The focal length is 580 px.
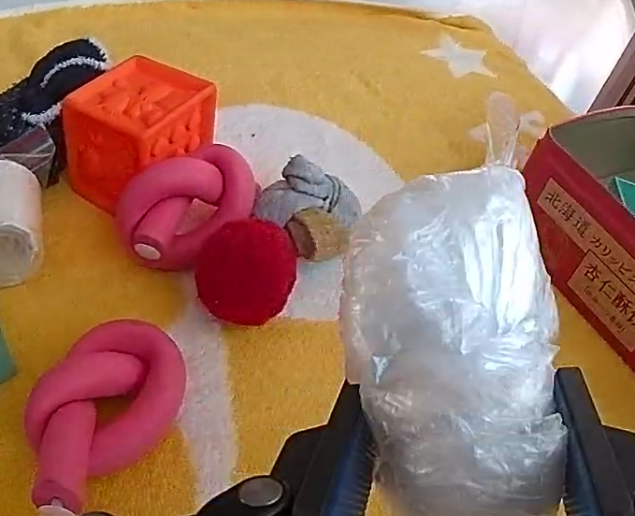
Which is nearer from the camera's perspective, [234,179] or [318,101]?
[234,179]

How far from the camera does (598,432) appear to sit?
0.08 m

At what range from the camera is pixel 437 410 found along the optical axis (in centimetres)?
9.2

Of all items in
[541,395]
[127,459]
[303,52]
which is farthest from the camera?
[303,52]

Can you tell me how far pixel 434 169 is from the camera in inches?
12.90

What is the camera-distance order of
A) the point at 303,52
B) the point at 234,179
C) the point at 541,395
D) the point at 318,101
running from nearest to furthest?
the point at 541,395
the point at 234,179
the point at 318,101
the point at 303,52

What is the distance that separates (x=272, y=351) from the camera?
8.94 inches

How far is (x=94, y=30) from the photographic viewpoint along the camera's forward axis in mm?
371

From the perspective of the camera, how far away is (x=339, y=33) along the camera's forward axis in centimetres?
42.3

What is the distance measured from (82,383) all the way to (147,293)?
0.06 meters

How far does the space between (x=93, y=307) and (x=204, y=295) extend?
51 millimetres

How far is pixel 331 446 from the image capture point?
0.297 ft

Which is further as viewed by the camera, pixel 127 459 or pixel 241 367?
pixel 241 367

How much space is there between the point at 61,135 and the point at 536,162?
0.755 ft

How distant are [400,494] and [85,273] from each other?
18.4cm

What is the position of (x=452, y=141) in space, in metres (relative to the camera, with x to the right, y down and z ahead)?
(0.084, -0.074, 0.352)

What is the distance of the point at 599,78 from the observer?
2247mm

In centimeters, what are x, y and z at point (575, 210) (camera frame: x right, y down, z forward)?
(12.2, -2.2, 25.3)

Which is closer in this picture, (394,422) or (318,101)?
(394,422)

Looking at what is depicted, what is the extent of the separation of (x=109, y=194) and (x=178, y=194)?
1.75 inches

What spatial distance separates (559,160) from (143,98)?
198 mm

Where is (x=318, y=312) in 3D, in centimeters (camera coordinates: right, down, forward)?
(0.0, 2.3, 24.4)

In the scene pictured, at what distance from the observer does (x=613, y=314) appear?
0.25 metres
